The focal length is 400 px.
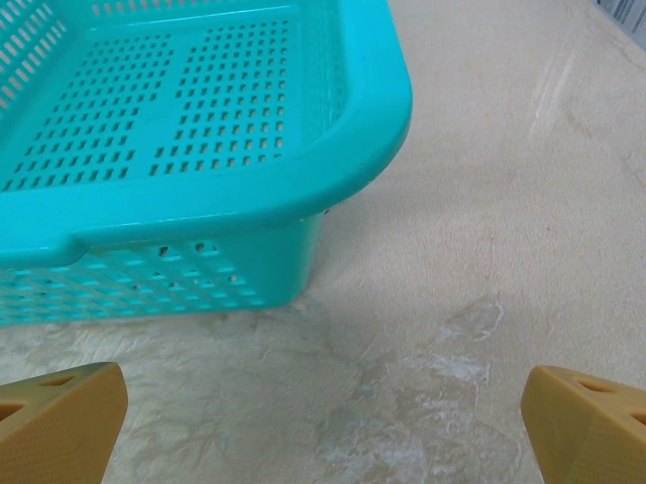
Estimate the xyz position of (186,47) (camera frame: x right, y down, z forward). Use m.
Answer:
(-0.101, -0.145, 0.297)

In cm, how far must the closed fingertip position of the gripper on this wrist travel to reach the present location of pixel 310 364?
6.5

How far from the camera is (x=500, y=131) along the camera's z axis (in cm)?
22.8

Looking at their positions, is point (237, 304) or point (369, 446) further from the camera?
point (237, 304)

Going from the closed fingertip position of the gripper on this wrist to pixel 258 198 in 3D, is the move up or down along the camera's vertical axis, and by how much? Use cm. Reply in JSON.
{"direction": "up", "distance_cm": 4.3}

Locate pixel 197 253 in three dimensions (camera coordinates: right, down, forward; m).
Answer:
(-0.036, 0.004, 0.115)

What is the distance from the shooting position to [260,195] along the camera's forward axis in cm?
8.7

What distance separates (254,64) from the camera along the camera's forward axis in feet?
0.909

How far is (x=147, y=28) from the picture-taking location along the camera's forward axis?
0.319 m

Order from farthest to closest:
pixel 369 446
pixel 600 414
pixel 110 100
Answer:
pixel 110 100
pixel 369 446
pixel 600 414

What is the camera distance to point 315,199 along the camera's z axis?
8.7cm

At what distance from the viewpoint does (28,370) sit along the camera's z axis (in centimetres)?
16.5

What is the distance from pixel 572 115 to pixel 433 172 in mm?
97

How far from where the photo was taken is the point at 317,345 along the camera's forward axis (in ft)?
0.527

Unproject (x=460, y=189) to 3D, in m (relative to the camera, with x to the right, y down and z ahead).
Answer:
(0.072, -0.026, 0.204)

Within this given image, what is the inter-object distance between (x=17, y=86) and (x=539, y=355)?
0.334m

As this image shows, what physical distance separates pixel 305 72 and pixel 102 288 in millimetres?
189

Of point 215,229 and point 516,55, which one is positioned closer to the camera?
point 215,229

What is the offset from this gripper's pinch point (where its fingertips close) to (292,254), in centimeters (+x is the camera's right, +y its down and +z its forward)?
(-1.0, -2.9, 3.2)

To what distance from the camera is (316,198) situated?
8.7 cm

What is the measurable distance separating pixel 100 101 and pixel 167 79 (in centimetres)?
4.6

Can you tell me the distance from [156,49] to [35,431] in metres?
0.301

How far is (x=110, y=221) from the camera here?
3.45 inches

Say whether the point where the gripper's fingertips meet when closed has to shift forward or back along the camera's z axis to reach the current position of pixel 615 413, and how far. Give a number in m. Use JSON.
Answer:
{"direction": "back", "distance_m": 0.025}

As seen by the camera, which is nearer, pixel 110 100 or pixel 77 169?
pixel 77 169

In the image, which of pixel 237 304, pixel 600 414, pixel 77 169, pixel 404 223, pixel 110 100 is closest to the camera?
pixel 600 414

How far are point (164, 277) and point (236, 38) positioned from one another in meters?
0.236
